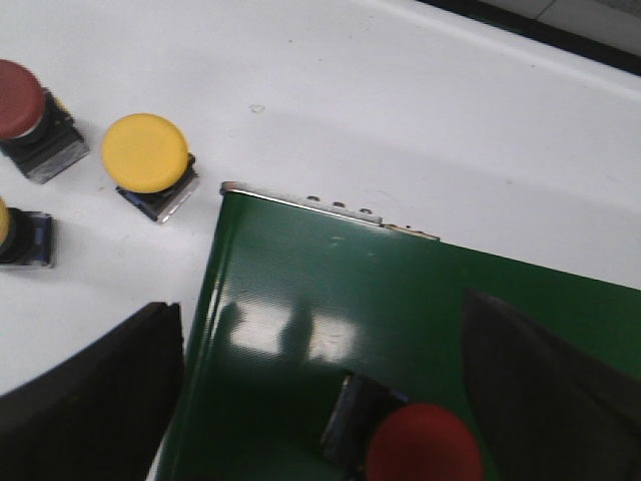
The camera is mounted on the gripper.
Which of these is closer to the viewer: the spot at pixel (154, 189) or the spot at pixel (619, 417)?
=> The spot at pixel (619, 417)
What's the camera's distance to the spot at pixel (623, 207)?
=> 37.4 cm
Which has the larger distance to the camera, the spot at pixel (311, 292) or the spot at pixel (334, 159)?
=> The spot at pixel (334, 159)
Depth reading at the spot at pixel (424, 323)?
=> 24.9 cm
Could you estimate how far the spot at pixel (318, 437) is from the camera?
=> 22.8 cm
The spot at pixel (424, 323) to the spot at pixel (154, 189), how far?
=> 14.7 cm
